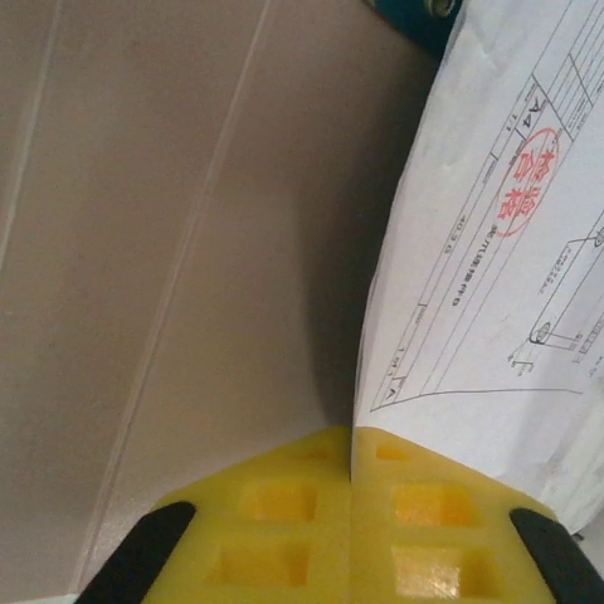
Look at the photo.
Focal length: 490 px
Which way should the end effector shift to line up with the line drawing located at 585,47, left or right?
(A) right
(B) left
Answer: A
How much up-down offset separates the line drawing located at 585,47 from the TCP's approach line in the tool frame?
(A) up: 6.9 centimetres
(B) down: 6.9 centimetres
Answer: A
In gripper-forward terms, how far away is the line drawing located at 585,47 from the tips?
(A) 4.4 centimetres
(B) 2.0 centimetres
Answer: A
